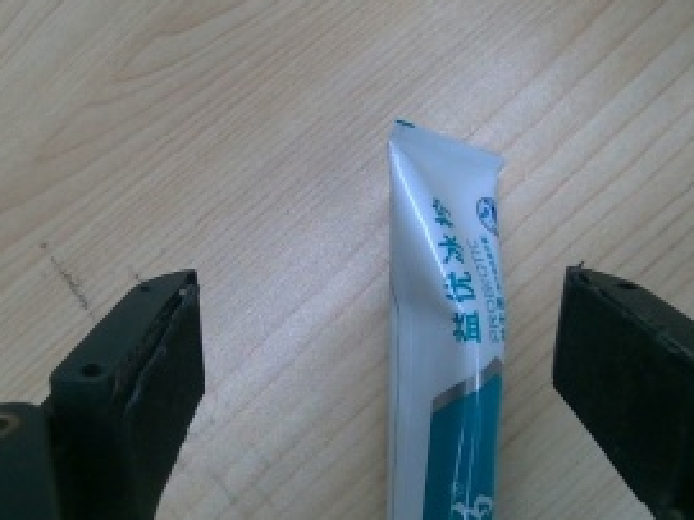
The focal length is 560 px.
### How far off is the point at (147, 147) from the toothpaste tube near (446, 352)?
12.3 cm.

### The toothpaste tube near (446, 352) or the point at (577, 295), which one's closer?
The point at (577, 295).

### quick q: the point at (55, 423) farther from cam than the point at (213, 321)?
No.

